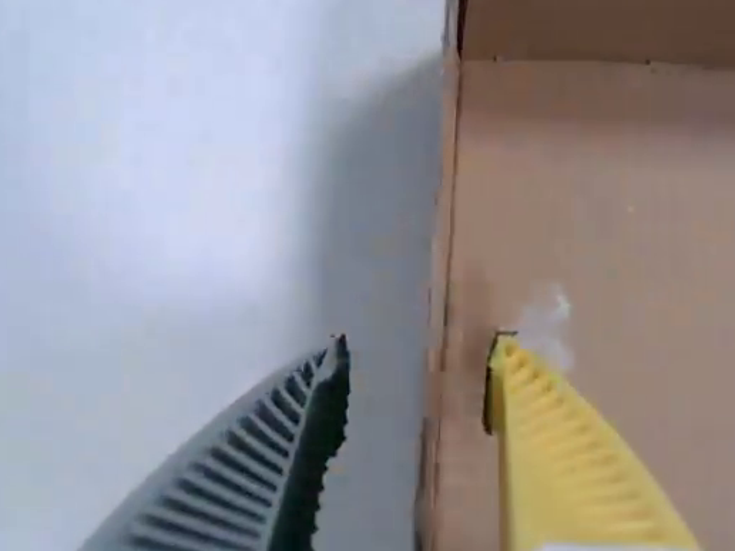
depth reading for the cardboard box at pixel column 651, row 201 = 18 centimeters
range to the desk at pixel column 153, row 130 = 19 centimeters
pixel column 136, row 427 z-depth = 18 centimeters
